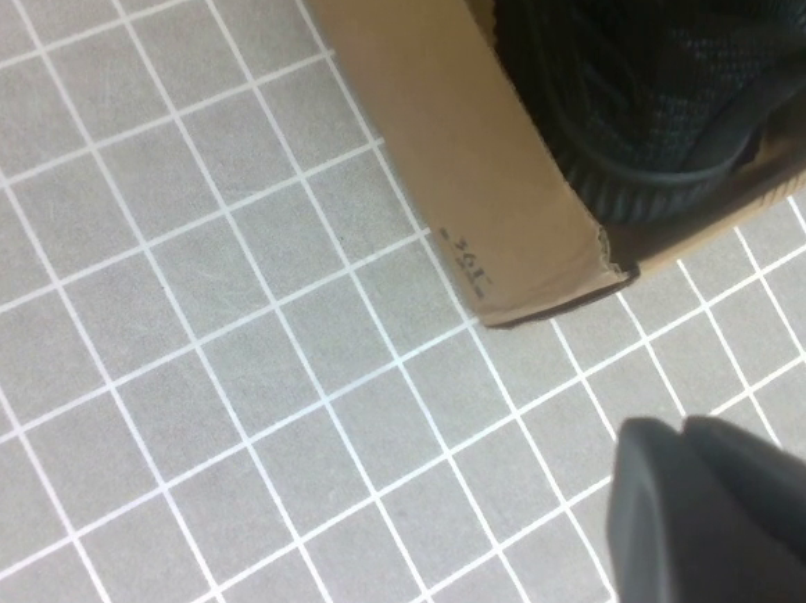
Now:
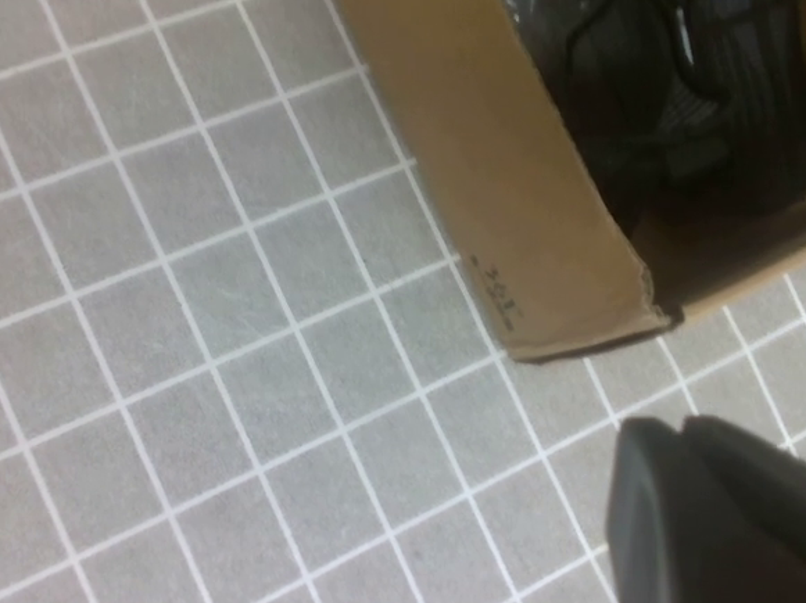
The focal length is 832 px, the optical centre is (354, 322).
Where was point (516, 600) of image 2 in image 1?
[498, 552]
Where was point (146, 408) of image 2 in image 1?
[135, 388]
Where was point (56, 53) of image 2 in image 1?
[30, 51]
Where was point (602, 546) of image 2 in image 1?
[577, 499]
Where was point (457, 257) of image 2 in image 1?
[427, 230]
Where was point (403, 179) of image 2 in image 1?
[372, 158]
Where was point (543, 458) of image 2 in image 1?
[516, 417]
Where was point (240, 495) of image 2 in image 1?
[230, 467]
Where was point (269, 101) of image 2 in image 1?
[240, 89]
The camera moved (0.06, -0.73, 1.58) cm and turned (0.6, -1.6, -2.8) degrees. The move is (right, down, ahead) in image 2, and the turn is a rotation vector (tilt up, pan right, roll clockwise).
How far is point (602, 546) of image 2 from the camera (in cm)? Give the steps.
Same point in image 1: (577, 499)
Lens distortion: small
With the camera's turn undone = (577, 499) rotated by (-0.6, 1.6, 2.8) degrees = (593, 521)
Parallax in y = 521 - 546 = -25 px
Pixels from centre = 521 - 322 = 199 px
Depth = (focal length · move down - pixels from centre · move ahead) / parallax = (832 · (-0.73) - 199 · 1.58) / (-25) = (-607.36 - 314.42) / (-25) = -921.78 / (-25) = 36.9 cm
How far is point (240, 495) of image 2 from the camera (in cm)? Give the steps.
Same point in image 1: (230, 467)
Lens distortion: small
With the camera's turn undone = (230, 467) rotated by (-0.6, 1.6, 2.8) degrees = (246, 470)
Parallax in y = 470 - 495 = -25 px
Pixels from centre = 470 - 322 = 148 px
Depth = (focal length · move down - pixels from centre · move ahead) / parallax = (832 · (-0.73) - 148 · 1.58) / (-25) = (-607.36 - 233.84) / (-25) = -841.2 / (-25) = 33.6 cm
